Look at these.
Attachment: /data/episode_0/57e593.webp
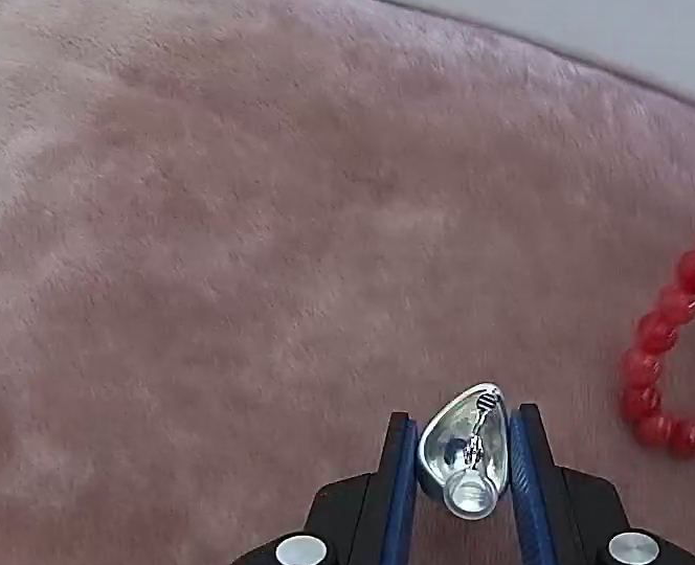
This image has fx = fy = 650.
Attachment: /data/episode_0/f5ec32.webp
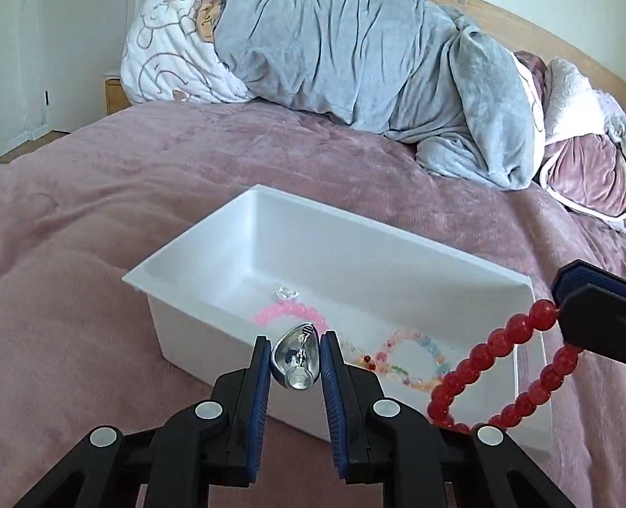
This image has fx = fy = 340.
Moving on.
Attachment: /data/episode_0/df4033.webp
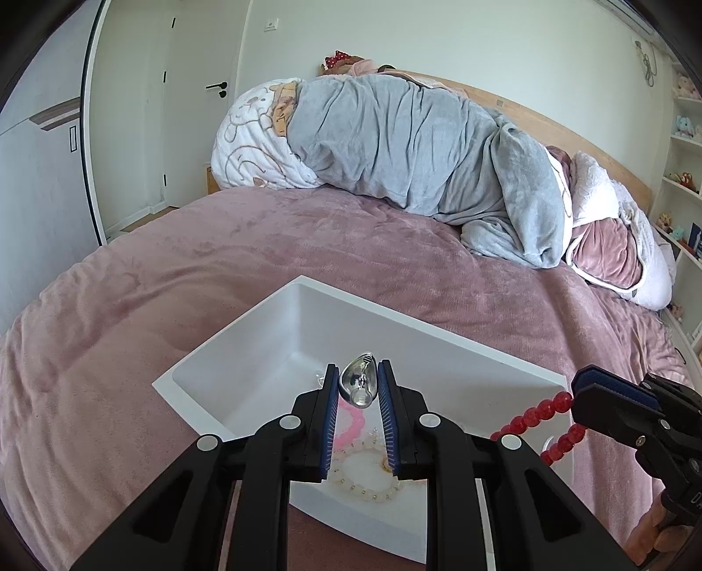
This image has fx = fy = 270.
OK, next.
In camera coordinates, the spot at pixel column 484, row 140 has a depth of 58 centimetres.
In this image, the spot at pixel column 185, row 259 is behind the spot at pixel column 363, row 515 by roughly 28 centimetres.
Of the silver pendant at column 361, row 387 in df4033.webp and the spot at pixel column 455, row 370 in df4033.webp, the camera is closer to the silver pendant at column 361, row 387 in df4033.webp.
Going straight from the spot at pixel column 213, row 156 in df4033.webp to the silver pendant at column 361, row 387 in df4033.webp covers 85 centimetres.
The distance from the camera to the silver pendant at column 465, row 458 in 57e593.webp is 12 centimetres.
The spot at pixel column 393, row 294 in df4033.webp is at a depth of 43 centimetres.
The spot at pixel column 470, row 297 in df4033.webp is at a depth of 43 centimetres.
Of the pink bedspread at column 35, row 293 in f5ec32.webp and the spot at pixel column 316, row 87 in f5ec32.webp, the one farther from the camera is the spot at pixel column 316, row 87 in f5ec32.webp.
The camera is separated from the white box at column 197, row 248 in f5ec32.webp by 28 centimetres.
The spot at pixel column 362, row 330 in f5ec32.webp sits 33 centimetres from the camera.
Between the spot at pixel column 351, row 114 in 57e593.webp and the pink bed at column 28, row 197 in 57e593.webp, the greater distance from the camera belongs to the spot at pixel column 351, row 114 in 57e593.webp.
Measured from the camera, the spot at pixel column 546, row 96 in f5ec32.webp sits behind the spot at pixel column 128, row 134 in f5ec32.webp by 19 centimetres.
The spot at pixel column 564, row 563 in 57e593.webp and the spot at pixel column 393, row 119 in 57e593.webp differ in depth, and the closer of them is the spot at pixel column 564, row 563 in 57e593.webp.
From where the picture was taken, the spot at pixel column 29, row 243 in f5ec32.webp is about 30 centimetres away.
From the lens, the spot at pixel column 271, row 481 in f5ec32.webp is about 20 centimetres away.
